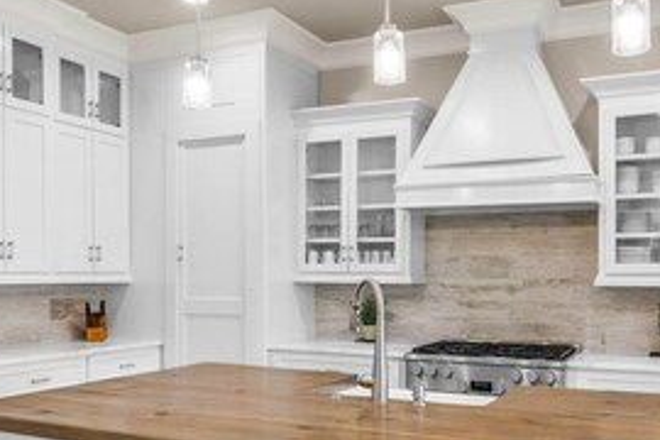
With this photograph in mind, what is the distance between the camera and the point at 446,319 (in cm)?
459

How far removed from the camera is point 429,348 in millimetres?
4075

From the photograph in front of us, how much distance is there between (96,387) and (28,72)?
2583mm

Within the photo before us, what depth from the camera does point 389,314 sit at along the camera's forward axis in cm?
483

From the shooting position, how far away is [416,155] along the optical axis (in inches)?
170

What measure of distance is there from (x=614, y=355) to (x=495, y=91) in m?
1.66

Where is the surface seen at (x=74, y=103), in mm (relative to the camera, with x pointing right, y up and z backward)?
(-1590, 704, -4817)

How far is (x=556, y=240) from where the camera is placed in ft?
14.2

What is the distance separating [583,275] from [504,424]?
102 inches

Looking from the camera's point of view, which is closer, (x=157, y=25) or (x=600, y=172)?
(x=600, y=172)

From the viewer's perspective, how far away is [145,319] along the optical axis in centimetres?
497

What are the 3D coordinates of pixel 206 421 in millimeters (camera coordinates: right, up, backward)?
(-338, -564, -1982)

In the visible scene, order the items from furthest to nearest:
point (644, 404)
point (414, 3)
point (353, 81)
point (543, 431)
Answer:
point (353, 81)
point (414, 3)
point (644, 404)
point (543, 431)

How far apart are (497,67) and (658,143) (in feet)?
3.28

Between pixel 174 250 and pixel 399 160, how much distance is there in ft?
5.27

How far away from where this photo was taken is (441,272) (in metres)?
4.65

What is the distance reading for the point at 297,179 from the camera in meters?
4.89

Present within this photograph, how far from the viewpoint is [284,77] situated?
4.86m

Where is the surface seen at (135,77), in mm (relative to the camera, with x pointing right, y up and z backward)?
(-1298, 942, -5174)

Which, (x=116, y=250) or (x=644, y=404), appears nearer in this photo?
(x=644, y=404)

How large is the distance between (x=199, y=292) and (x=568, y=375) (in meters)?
2.43

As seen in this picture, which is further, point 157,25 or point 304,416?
point 157,25

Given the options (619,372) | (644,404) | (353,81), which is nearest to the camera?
(644,404)
